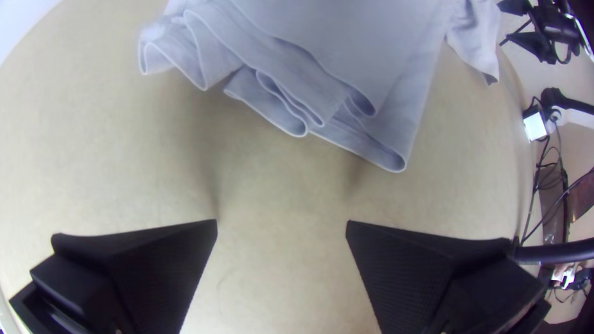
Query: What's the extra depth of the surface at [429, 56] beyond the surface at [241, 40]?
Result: 5.8cm
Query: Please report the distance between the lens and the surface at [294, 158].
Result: 13.7cm
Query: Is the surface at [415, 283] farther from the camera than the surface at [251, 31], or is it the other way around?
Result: The surface at [251, 31]
